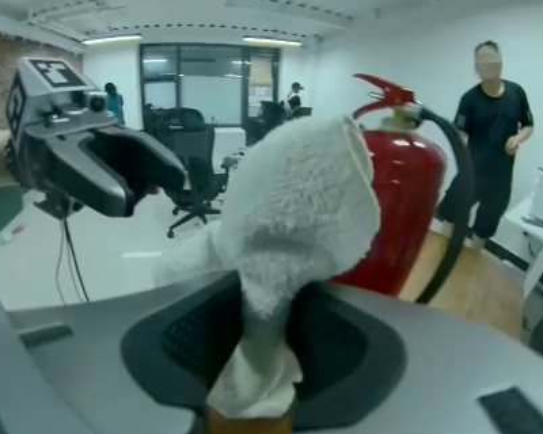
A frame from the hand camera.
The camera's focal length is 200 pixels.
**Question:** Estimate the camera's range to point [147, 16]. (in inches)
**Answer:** Around 89.6 in.

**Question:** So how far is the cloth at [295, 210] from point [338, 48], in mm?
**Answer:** Around 4789 mm.

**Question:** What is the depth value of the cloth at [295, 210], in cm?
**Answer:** Around 7.7 cm.

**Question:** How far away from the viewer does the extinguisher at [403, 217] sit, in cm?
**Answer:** Around 19.6 cm.

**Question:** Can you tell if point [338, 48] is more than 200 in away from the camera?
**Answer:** No.

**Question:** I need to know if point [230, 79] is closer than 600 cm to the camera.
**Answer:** Yes.

